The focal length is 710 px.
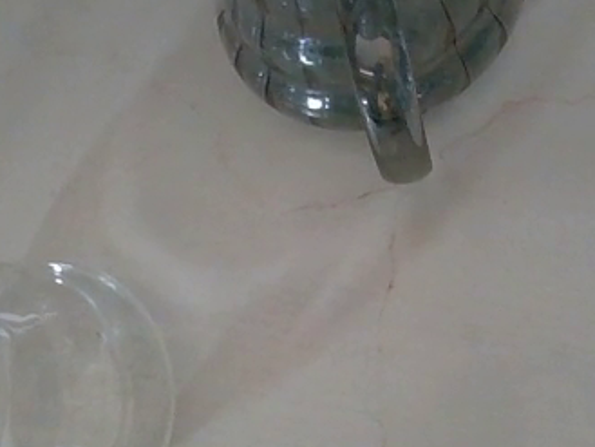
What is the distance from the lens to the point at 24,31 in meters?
0.315

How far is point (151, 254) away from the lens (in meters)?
0.276

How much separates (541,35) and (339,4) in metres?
0.104

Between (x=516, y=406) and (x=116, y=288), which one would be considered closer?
(x=516, y=406)

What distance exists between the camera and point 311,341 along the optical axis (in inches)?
9.98

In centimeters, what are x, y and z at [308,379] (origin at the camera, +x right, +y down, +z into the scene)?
(0.4, 5.6, 25.0)

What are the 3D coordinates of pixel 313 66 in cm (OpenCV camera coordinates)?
(0.5, -5.0, 23.1)

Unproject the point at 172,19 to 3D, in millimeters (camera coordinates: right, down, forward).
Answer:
(-51, -83, 298)

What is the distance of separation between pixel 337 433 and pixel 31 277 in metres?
0.139

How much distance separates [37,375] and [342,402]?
0.403ft

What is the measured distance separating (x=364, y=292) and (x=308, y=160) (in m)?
0.055

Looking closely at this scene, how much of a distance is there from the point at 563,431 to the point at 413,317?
0.061 meters

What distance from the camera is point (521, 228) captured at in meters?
0.245

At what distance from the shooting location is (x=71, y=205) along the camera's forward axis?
0.290 m

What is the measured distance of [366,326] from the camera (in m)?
0.250

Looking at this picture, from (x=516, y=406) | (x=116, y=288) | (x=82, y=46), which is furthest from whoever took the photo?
(x=82, y=46)

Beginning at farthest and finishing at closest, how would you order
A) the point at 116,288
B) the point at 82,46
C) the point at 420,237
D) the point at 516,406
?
the point at 82,46 > the point at 116,288 > the point at 420,237 > the point at 516,406

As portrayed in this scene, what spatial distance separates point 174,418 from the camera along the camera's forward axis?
0.848 feet

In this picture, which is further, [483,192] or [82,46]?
[82,46]

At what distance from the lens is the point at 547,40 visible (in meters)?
0.258

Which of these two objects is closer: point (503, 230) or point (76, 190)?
point (503, 230)

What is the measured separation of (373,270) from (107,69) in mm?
141

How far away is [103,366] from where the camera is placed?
0.270m
